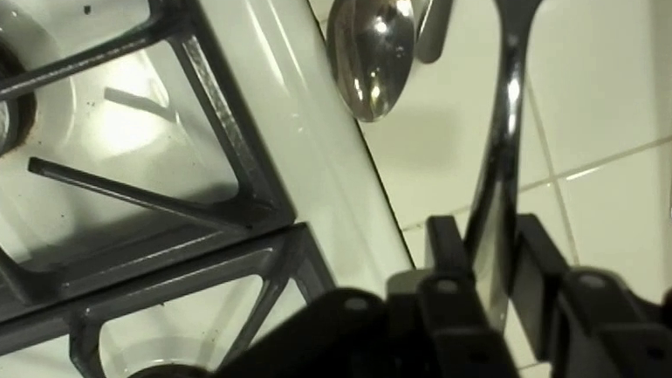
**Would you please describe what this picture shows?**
A black gripper is positioned around the end of a shiny metal utensil over a pale tiled counter, beside a white stove with dark grates.

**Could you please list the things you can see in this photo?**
I can see a stove with dark grates, a tiled surface, a spoon, other shiny utensils and a black gripper.

**If you measured straight from the counter at column 620, row 97 to the surface at column 200, row 305 with a ruler, what would you get?**
0.262 m

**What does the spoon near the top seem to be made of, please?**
It seems to be made of shiny metal.

